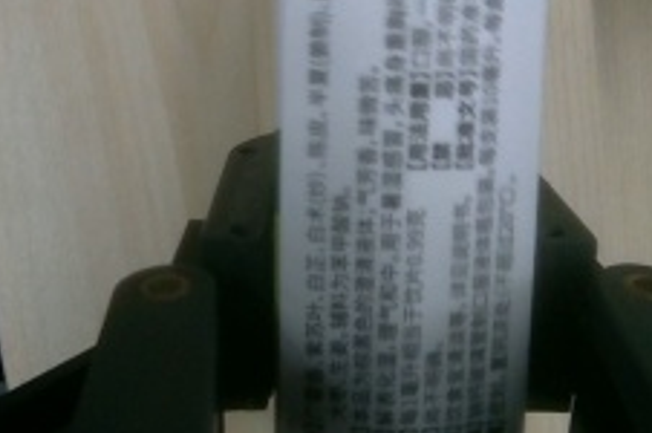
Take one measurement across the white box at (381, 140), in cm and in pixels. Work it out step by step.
Actual size: about 2.8 cm
Opposite edges: (284, 140), (538, 142)
Size in pixels = sqrt((538 - 284)^2 + (142 - 140)^2) = 254 px
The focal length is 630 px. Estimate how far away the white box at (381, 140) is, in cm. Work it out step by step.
Distance from the camera = focal length * actual size / size in pixels = 630 * 2.8 / 254 = 6.9 cm
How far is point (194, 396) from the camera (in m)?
0.056
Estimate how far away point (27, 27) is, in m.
0.153
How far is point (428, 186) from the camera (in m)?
0.067
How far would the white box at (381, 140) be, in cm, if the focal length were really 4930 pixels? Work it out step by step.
Distance from the camera = focal length * actual size / size in pixels = 4930 * 2.8 / 254 = 54.3 cm
